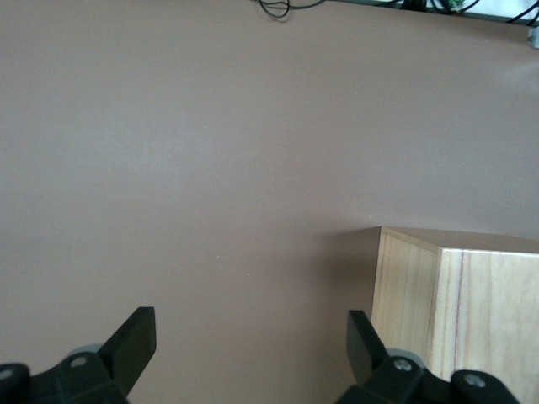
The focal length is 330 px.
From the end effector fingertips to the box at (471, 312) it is 39.0 cm.
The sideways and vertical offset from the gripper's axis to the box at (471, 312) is 27.4 cm right and 10.3 cm down.
